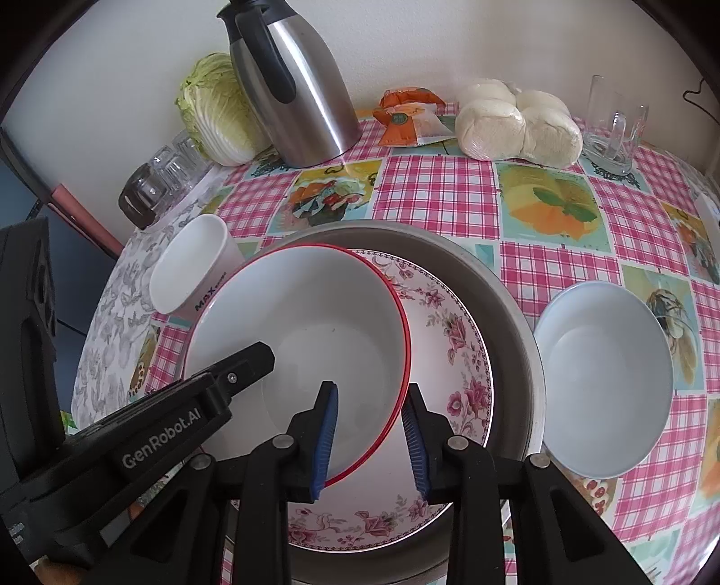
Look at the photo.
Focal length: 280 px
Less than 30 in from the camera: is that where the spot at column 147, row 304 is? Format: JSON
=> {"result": true}
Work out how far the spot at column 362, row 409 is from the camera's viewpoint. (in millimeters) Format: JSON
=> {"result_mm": 138}
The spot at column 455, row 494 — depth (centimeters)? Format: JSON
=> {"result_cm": 6.3}
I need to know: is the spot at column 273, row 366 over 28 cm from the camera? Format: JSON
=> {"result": false}
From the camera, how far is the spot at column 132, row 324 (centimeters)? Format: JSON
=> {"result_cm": 31.9}
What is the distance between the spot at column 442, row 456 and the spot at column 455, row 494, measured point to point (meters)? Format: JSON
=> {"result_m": 0.013}
